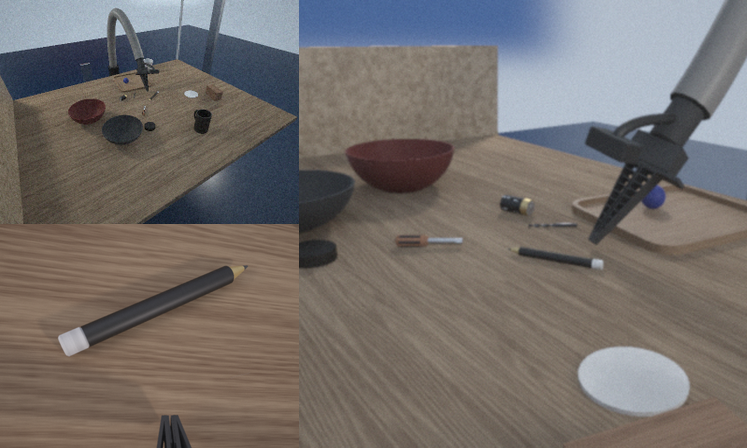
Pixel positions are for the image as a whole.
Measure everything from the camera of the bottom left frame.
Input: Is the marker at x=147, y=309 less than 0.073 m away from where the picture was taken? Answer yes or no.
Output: no
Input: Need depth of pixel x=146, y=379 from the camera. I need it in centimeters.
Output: about 13.4 cm
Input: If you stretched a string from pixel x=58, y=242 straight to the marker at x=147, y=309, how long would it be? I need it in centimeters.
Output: about 6.7 cm
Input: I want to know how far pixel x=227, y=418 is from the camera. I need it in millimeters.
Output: about 139 mm
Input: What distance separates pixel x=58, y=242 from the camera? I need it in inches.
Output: about 5.6 in
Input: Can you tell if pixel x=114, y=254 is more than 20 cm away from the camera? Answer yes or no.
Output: no
